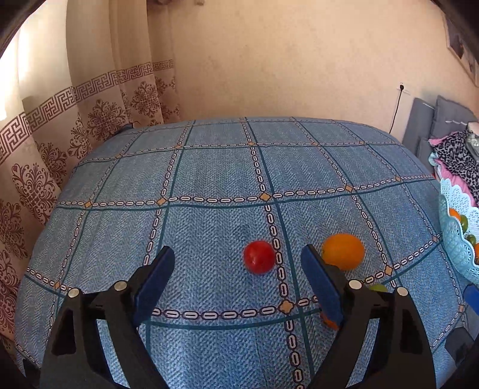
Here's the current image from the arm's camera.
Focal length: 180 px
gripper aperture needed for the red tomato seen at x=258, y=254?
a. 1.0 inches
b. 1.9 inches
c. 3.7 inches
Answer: a
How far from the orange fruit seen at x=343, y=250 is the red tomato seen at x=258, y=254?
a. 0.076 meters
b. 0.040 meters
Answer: a
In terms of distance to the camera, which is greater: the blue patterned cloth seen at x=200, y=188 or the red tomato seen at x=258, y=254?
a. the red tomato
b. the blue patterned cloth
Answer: b
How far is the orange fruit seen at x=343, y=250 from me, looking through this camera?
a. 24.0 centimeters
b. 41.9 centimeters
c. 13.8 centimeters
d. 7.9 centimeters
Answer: c
